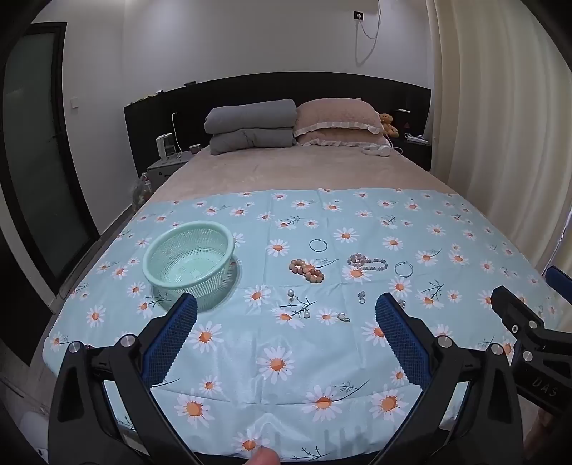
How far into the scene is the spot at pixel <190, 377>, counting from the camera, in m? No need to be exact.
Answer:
0.28 m
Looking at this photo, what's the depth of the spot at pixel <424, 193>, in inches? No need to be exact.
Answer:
31 in
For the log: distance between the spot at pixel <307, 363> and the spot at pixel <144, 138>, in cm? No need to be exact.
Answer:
238 cm
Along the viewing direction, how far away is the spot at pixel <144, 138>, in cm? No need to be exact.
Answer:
176 cm
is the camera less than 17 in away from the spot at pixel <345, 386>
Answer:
yep
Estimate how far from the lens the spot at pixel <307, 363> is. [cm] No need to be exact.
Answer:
30 cm
